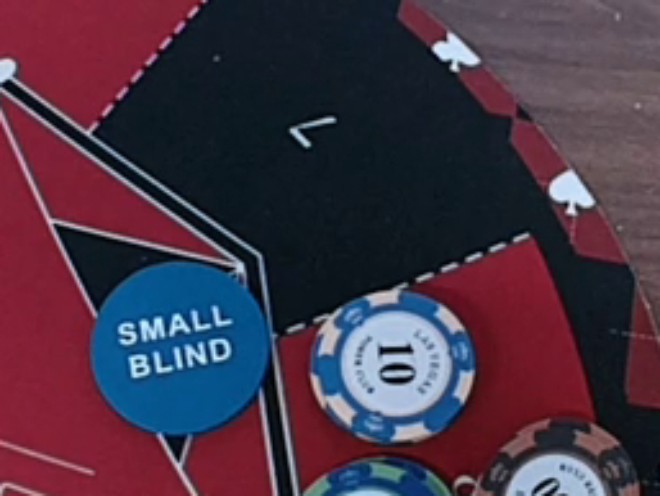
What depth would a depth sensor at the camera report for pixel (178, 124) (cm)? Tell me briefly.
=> Looks like 26.3 cm.
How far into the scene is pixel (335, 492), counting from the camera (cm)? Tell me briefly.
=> 21.2 cm, roughly.
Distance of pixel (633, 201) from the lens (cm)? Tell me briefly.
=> The depth is 25.3 cm.
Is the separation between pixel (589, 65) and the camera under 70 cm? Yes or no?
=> Yes.
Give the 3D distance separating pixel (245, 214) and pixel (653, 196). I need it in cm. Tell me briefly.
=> About 12.3 cm, straight-line.
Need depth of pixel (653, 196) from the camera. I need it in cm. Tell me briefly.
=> I'd estimate 25.4 cm.
